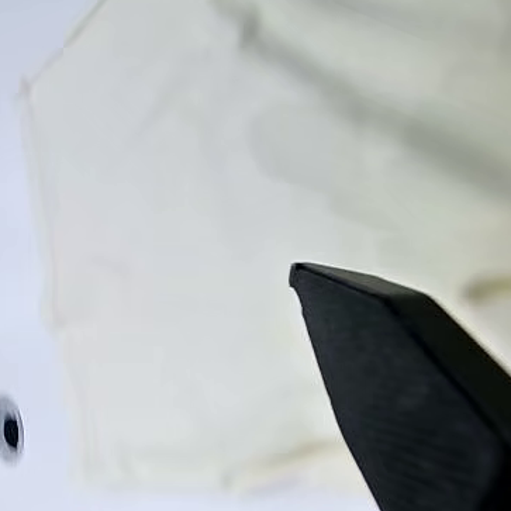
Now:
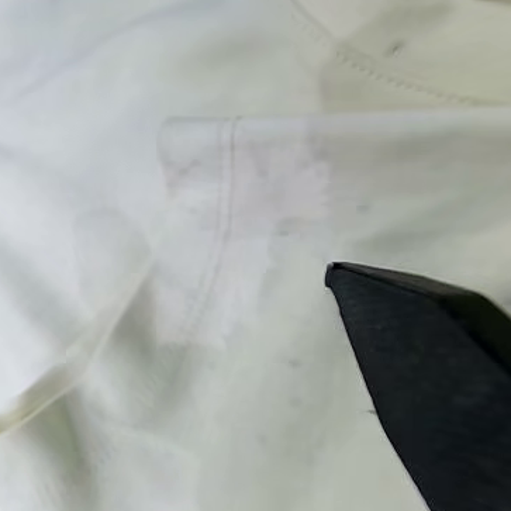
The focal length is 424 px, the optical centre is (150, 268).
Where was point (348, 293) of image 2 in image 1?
on the gripper
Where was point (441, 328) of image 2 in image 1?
on the gripper
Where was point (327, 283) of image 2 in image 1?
on the gripper
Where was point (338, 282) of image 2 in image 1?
on the gripper
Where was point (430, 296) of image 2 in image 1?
on the gripper
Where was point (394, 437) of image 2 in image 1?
on the gripper
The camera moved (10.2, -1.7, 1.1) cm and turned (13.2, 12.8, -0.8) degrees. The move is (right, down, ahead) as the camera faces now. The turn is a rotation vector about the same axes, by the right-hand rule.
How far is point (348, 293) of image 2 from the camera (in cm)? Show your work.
Match in image 1: it moves with the camera, so can't triangulate
Estimated depth ≈ 9.0 cm
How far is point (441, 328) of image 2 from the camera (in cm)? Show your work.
Match in image 1: it moves with the camera, so can't triangulate
Estimated depth ≈ 6.3 cm
